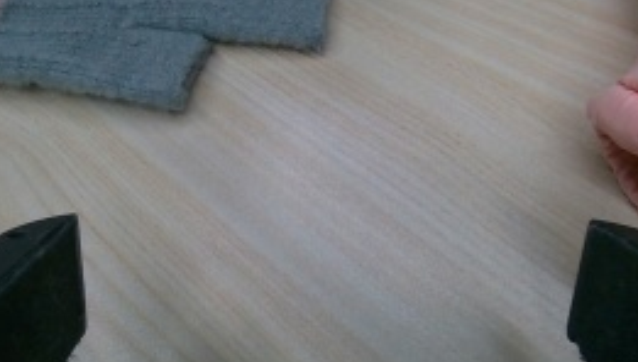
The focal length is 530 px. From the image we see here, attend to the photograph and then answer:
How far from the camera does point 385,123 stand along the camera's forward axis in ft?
0.469

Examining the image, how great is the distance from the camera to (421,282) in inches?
4.76

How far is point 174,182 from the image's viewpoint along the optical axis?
135 millimetres

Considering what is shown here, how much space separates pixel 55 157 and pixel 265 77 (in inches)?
2.47

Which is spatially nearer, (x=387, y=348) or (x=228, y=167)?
(x=387, y=348)

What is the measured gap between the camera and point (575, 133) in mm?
140

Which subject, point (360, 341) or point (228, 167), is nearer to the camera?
point (360, 341)

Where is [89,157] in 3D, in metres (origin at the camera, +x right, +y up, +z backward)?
(-0.063, 0.006, -0.140)

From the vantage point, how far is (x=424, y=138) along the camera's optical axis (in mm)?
140

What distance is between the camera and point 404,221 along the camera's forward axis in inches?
5.05

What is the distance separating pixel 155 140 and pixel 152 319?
50 millimetres

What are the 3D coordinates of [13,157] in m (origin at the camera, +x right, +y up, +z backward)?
(-0.085, 0.007, -0.141)

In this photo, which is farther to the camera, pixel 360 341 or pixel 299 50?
pixel 299 50

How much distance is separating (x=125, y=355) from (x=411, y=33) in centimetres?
11.7

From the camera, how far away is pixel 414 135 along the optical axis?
140 millimetres

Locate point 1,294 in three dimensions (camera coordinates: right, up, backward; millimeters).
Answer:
(-38, -14, -60)

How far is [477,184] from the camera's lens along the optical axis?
133 mm

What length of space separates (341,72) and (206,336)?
0.266 ft

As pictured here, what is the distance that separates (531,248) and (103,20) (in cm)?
13.2

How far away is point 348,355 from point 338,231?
2.9cm

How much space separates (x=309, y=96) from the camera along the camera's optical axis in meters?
0.148
